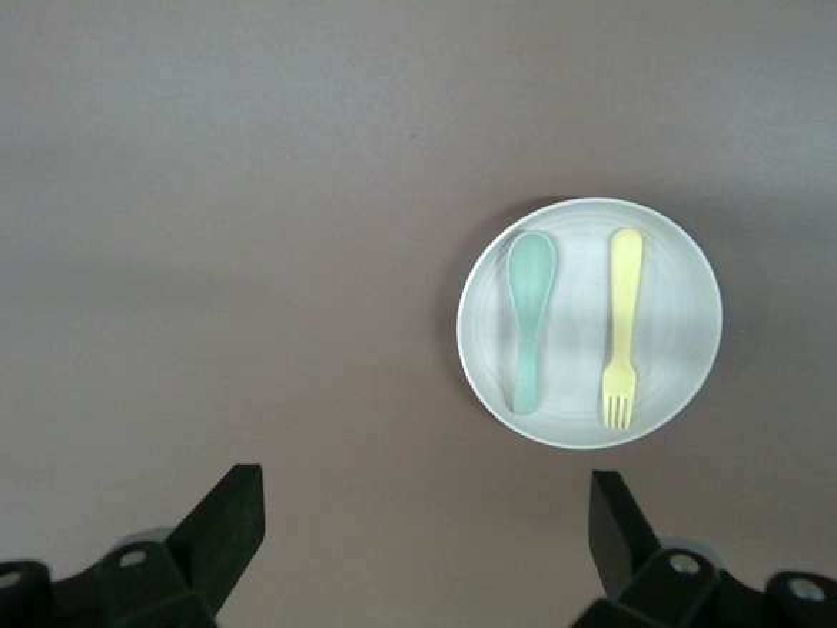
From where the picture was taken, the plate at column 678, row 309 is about 43 centimetres away.
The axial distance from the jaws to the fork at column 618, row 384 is 28 centimetres.
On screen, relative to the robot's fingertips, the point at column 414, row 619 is lower.
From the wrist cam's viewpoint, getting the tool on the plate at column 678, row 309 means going up.
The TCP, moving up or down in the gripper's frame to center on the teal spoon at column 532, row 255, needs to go 7 centimetres up.
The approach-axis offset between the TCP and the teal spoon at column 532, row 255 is 26 centimetres.
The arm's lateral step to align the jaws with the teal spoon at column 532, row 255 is 6 centimetres to the right.
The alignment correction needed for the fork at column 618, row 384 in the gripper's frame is 14 centimetres to the right and 4 centimetres down.
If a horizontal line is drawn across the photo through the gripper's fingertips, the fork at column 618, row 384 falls above it.
